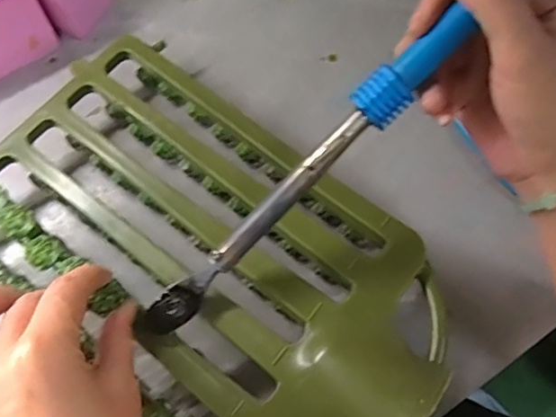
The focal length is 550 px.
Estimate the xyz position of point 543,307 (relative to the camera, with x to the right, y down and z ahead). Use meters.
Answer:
(0.187, 0.070, 0.375)

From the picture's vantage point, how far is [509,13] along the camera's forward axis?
254mm

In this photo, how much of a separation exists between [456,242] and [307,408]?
0.584 ft

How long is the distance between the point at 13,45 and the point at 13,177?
0.107m

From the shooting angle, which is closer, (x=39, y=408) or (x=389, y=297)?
(x=39, y=408)

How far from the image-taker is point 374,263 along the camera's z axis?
0.346 m

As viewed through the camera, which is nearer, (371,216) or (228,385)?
(228,385)

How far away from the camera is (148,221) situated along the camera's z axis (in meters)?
0.410

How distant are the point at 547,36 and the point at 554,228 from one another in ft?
0.364

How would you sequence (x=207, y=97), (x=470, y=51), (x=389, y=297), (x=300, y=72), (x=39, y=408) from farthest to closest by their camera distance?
(x=300, y=72), (x=207, y=97), (x=389, y=297), (x=470, y=51), (x=39, y=408)

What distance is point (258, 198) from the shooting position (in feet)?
1.210

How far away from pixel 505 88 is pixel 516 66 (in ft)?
0.041

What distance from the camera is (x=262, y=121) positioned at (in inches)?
18.03

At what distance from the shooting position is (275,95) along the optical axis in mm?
462

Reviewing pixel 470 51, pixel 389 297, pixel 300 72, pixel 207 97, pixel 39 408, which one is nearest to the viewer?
pixel 39 408

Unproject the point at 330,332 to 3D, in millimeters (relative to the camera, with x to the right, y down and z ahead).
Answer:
(32, 76, 327)

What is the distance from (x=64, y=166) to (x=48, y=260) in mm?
127

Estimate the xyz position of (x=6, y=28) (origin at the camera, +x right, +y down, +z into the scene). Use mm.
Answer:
(-206, -136, 430)

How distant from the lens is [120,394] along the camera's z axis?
0.254 metres

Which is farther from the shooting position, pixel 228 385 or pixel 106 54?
pixel 106 54

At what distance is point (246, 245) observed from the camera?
0.312m

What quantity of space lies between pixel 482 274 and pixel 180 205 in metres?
0.225

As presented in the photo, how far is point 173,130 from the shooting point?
0.397m
